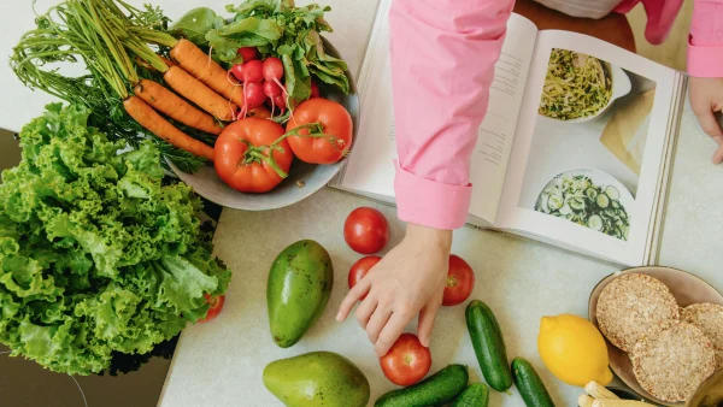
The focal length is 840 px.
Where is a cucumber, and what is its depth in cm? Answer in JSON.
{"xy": [488, 346], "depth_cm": 105.9}
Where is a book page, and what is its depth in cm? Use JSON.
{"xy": [588, 148], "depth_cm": 116.7}
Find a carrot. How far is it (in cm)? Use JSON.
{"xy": [164, 128], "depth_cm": 104.6}
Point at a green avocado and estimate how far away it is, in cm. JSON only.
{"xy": [298, 290], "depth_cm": 103.0}
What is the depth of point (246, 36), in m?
1.07
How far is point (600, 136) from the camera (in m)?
1.18
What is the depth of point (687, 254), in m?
1.15
